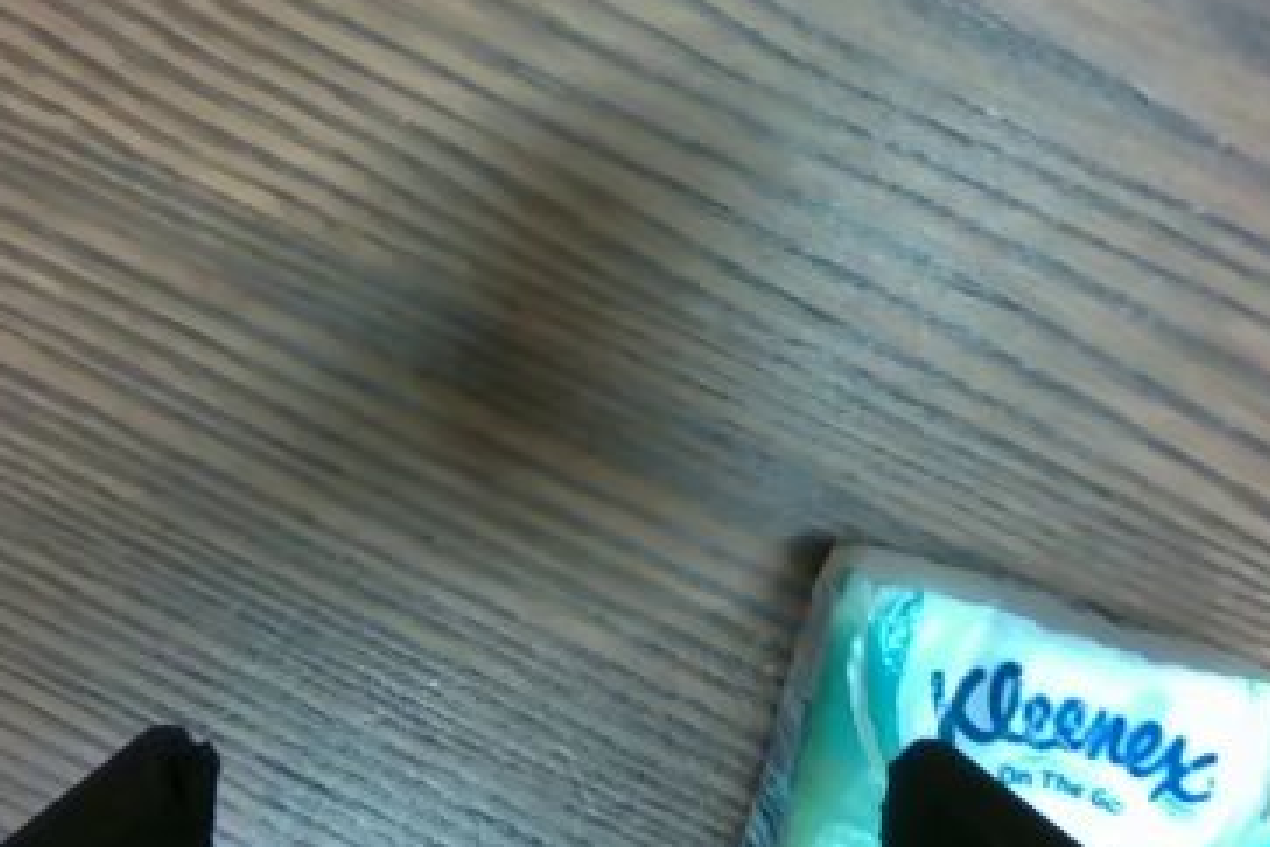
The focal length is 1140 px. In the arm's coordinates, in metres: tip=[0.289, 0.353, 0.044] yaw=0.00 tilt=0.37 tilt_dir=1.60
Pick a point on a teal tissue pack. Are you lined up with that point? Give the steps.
Teal tissue pack: pixel (1128, 726)
Going straight down, the gripper lands at: (583, 627)
Offset right in the picture ~ 0.058 m
Offset up in the picture ~ -0.004 m
Picture right, in the arm's axes = (cos(yaw), sin(yaw)) = (cos(0.00), sin(0.00)) = (1.000, 0.000)
Picture up, in the arm's axes = (-sin(yaw), cos(yaw)) = (0.000, 1.000)
Move = offset right * picture right + offset up * picture up = 0.058 * (1.000, 0.000) + (-0.004) * (0.000, 1.000) = (0.058, -0.004) m
New position = tip + move = (0.289, 0.353) + (0.058, -0.004) = (0.347, 0.349) m
Length of the move = sqrt(0.058**2 + (-0.004)**2) = 0.058 m
Lined up (within 0.02 m)? 0.058 >= 0.02, so no
